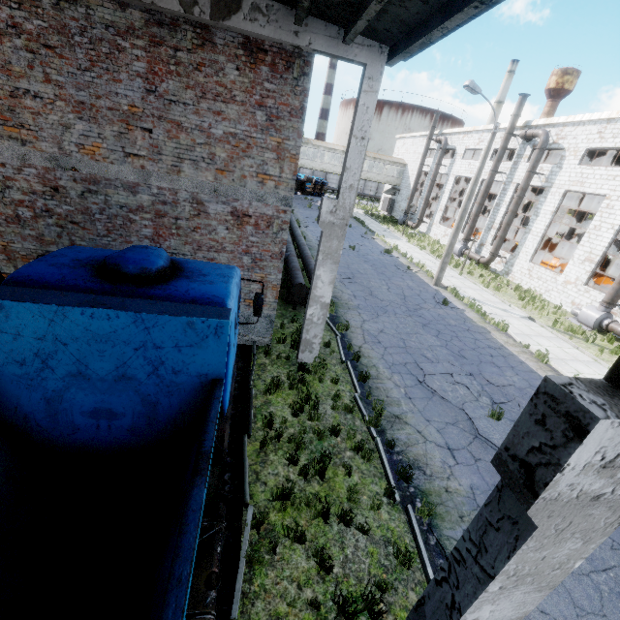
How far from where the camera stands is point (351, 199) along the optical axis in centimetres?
760

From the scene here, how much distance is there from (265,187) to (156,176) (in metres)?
2.62

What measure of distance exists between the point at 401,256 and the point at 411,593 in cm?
2296

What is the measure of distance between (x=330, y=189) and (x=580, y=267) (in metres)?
51.4

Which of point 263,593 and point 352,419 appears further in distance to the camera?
point 352,419

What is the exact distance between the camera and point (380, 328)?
12727mm

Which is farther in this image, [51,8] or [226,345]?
[51,8]

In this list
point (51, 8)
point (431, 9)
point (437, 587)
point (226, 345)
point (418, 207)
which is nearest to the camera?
point (437, 587)

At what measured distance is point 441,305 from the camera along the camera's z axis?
16.5 meters

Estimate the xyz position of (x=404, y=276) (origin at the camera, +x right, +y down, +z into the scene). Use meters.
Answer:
(6.13, -2.17, 20.12)

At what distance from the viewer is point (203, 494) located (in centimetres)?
263

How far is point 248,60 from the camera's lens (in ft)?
22.1

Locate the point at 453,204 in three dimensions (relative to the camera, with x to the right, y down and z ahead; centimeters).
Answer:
(2056, -1502, 4431)

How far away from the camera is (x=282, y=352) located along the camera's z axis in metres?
9.96

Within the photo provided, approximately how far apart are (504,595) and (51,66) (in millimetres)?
10467

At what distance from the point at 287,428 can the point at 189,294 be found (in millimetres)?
4351

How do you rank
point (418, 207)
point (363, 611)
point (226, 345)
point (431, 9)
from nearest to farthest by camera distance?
1. point (226, 345)
2. point (363, 611)
3. point (431, 9)
4. point (418, 207)

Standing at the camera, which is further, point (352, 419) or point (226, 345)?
point (352, 419)

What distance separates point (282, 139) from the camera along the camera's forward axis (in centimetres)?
748

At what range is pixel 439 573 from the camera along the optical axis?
245 centimetres

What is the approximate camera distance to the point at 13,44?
6125 millimetres

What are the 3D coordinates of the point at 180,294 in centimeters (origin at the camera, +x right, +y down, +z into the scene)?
(-176, -22, 422)

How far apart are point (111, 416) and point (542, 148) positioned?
28747 mm
